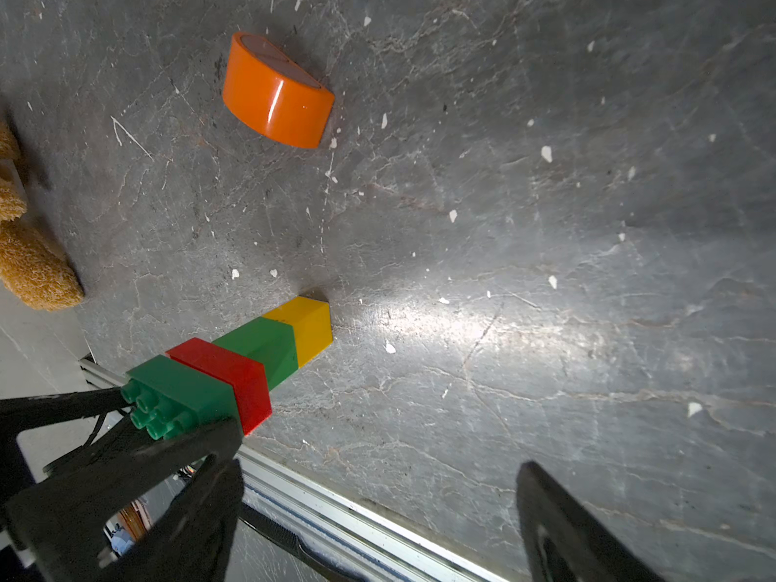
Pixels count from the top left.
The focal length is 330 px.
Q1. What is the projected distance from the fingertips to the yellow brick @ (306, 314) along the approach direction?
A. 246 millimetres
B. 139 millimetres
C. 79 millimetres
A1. B.

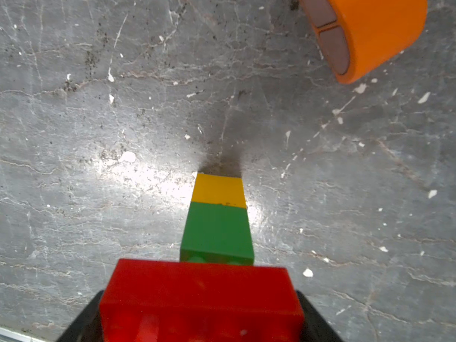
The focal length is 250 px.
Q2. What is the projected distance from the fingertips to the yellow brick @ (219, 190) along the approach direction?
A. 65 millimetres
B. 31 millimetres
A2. A.

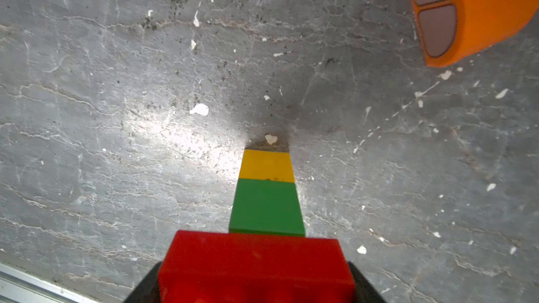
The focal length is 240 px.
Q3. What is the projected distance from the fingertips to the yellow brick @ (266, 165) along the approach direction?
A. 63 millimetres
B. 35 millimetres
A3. A.

